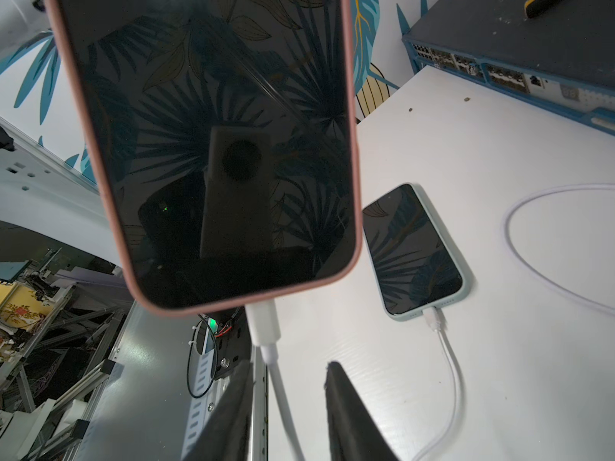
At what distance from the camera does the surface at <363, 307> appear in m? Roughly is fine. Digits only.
0.28

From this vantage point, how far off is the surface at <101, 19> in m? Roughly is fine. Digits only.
0.06

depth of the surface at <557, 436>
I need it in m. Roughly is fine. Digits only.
0.16

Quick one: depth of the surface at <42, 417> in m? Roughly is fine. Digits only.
0.66

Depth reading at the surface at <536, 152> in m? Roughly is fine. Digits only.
0.26

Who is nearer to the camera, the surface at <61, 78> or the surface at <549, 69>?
surface at <549, 69>

